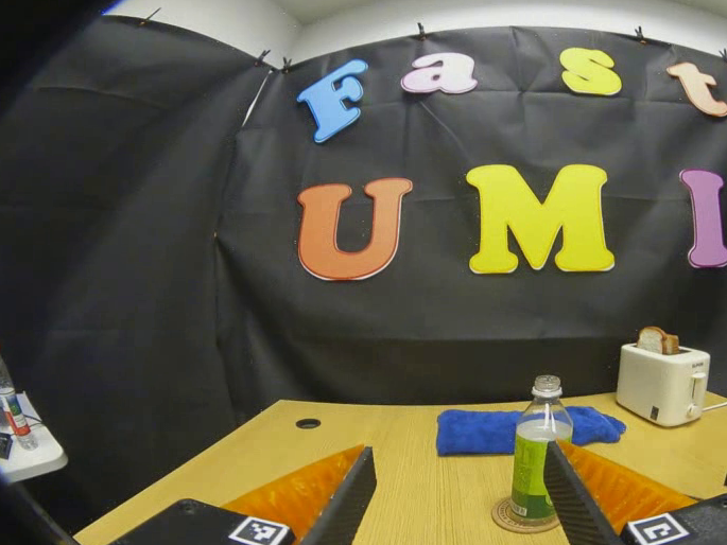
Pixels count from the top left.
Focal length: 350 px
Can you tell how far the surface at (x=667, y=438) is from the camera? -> around 0.314m
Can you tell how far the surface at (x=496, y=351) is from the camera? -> around 0.642m
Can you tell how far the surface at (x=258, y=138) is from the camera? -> around 0.943m
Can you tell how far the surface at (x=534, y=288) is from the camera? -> around 0.633m
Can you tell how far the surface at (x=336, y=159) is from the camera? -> around 0.856m
